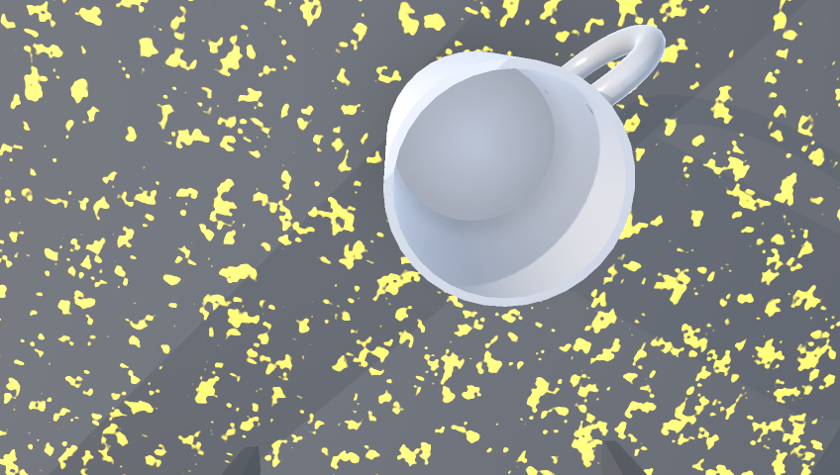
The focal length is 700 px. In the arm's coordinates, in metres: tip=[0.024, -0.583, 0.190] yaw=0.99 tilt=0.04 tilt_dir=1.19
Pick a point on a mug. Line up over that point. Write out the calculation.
Mug: at (514, 168)
Spot straight below the gripper: (408, 209)
Offset right in the picture ≈ 0.050 m
Offset up in the picture ≈ 0.019 m
Picture right, in the arm's axes = (cos(yaw), sin(yaw)) = (cos(0.99), sin(0.99)) = (0.549, 0.836)
Picture up, in the arm's axes = (-sin(yaw), cos(yaw)) = (-0.836, 0.549)
Move = offset right · picture right + offset up · picture up = 0.050 · (0.549, 0.836) + 0.019 · (-0.836, 0.549) = (0.012, 0.052) m
Goal = tip + move = (0.024, -0.583) + (0.012, 0.052) = (0.036, -0.531) m
Distance to move = √(0.012² + 0.052²) = 0.053 m
Lined up to begin with (within 0.02 m)? 0.053 ≥ 0.02, so no
